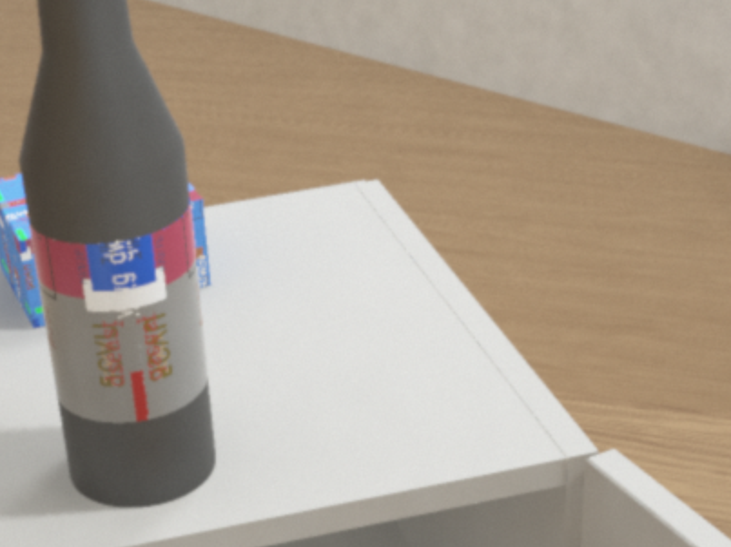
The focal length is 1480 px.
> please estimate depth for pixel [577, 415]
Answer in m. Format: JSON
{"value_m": 0.983}
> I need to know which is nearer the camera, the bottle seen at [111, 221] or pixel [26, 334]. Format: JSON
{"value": "bottle seen at [111, 221]"}
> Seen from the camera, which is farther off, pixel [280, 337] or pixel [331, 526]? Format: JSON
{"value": "pixel [280, 337]"}
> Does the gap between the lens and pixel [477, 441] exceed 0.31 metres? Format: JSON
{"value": true}
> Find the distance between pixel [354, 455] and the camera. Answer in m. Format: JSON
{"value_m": 0.593}
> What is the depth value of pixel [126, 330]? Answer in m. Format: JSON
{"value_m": 0.528}
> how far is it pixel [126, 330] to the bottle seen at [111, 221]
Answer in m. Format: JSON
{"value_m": 0.044}
